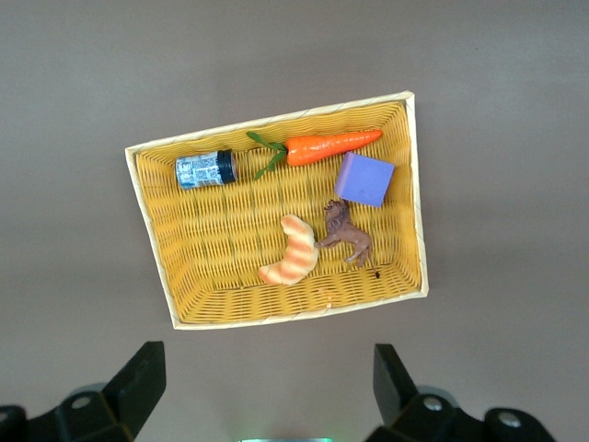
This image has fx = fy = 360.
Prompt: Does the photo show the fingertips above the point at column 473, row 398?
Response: yes

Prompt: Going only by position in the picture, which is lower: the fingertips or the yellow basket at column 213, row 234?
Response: the fingertips

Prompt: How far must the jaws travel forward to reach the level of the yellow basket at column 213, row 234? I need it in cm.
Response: 40.6

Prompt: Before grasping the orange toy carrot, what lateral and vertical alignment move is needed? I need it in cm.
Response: 2.1 to the right, 11.9 up

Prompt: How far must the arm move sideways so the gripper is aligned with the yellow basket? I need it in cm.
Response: 11.7 to the left

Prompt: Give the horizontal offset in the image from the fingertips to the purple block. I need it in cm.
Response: 10.6 to the right

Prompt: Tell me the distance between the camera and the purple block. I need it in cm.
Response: 48.2

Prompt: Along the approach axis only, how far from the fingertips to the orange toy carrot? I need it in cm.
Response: 35.2

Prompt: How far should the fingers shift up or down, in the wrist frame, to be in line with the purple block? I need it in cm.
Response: 8.3 up

